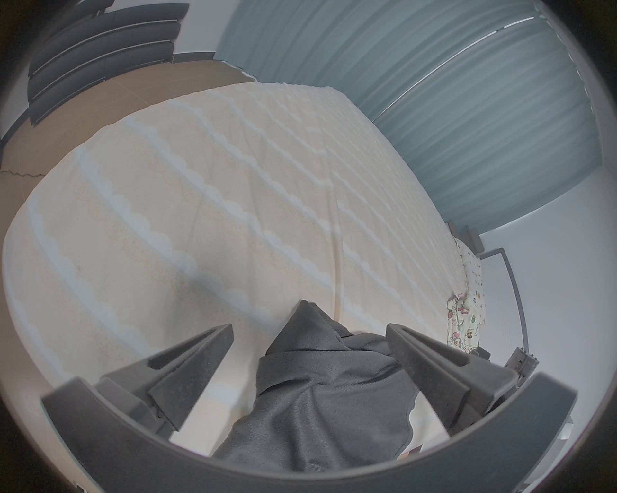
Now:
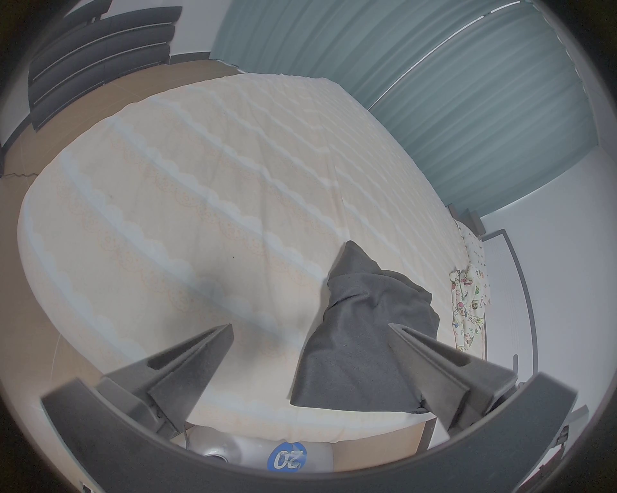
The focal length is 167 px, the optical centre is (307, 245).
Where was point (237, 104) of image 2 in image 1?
[229, 124]
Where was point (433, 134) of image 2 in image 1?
[437, 150]
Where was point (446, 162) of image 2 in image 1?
[448, 178]
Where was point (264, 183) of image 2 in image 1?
[254, 238]
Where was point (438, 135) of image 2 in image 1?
[443, 151]
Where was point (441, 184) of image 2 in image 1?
[442, 200]
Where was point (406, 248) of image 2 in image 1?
[406, 287]
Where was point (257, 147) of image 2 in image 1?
[248, 185]
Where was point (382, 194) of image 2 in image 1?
[386, 228]
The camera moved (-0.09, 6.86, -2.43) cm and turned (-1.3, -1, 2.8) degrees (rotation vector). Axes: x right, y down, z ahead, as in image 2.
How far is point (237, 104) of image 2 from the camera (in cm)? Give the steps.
Same point in image 1: (229, 124)
Lens distortion: too large to triangulate
Estimated depth ~ 22.5 cm
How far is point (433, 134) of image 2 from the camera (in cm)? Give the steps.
Same point in image 1: (437, 150)
Lens distortion: too large to triangulate
Estimated depth ~ 103.1 cm
